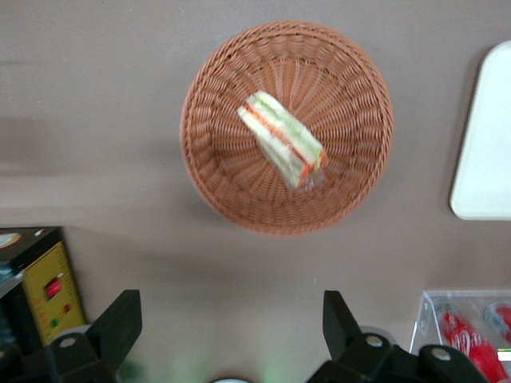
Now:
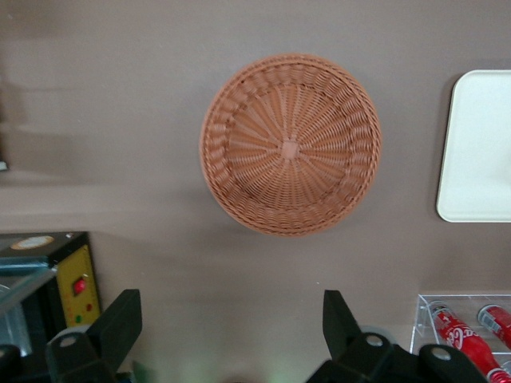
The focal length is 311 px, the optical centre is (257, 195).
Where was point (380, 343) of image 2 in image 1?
on the gripper
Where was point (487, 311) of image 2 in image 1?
[496, 312]
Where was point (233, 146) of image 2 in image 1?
[220, 132]
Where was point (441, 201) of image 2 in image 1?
[456, 195]
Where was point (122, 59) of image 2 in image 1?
[85, 26]
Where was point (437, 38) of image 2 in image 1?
[467, 0]
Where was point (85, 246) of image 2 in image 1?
[59, 243]
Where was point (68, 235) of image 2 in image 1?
[37, 233]
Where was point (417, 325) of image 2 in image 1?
[420, 324]
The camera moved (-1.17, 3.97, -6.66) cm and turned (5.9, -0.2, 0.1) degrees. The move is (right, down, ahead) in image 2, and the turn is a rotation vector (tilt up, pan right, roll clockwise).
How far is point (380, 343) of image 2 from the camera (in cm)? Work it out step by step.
In image 1: it moves with the camera, so can't triangulate
Depth by eye ≈ 10.1 cm
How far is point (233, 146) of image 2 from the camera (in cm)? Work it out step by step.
In image 1: (220, 132)
Lens distortion: small
Corrected for the turn = (220, 132) rotated by (-5.9, 0.2, -0.1) degrees = (222, 165)
Disparity in y = 165 − 146 = 19 px
Pixels from centre = 165 − 195 = -30 px
Depth = (focal length × move down − pixels from centre × move ahead) / disparity = (311 × 3.97 − (-30) × (-6.66)) / 19 = (1234.67 − 199.8) / 19 = 1034.87 / 19 = 54.5 cm
